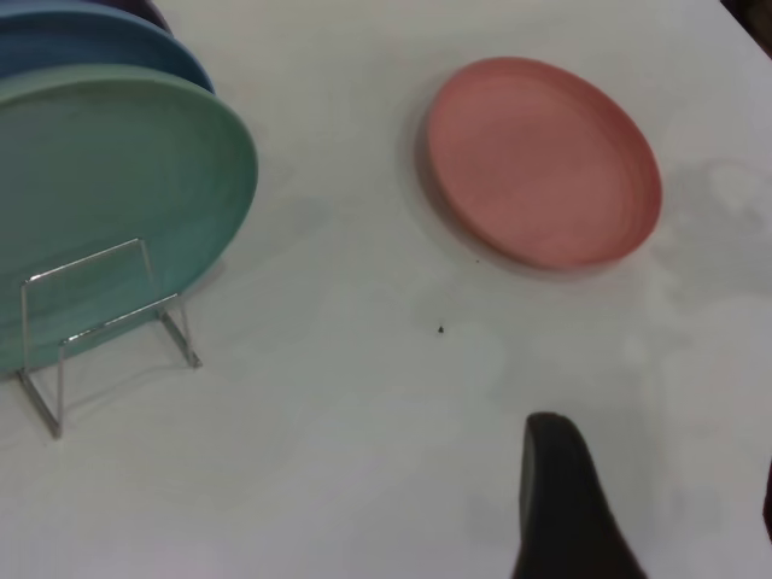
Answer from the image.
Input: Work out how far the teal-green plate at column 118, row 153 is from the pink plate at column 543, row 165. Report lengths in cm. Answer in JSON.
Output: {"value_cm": 36.7}
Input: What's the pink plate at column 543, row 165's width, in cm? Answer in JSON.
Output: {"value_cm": 20.1}
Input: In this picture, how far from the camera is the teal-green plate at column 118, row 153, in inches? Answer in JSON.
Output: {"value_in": 13.3}
